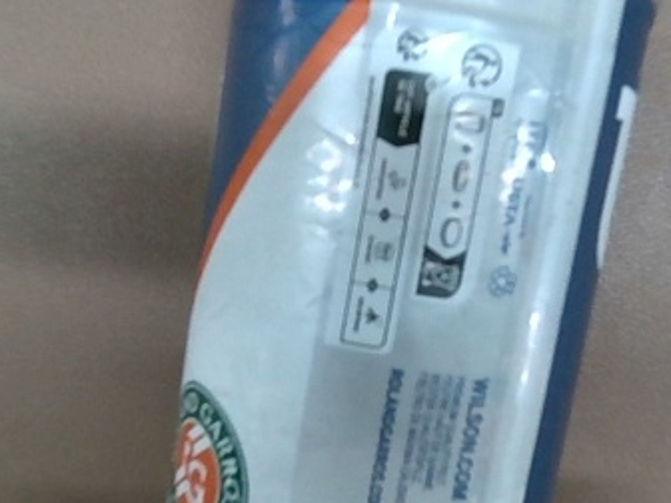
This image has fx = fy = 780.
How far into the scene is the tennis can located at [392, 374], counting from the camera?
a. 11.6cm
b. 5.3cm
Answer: a
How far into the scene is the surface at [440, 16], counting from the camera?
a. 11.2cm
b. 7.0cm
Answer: a
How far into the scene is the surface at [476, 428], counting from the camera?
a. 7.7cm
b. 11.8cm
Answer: b
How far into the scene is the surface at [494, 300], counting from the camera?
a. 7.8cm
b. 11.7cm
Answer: b
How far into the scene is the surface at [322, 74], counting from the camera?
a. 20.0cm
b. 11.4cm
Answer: b
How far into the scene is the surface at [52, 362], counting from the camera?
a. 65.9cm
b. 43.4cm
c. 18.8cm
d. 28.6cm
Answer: c
